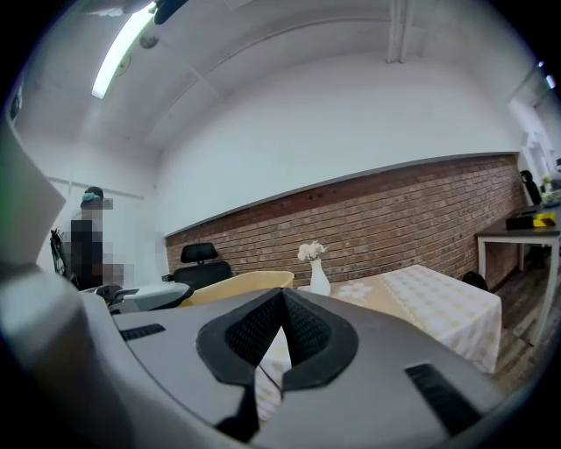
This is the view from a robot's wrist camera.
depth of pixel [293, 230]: 1.072 meters.
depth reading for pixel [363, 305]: 0.440 meters.
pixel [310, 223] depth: 1.027 meters.
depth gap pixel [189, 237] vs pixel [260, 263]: 0.407 meters.
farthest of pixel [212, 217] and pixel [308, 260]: Pixel [212, 217].
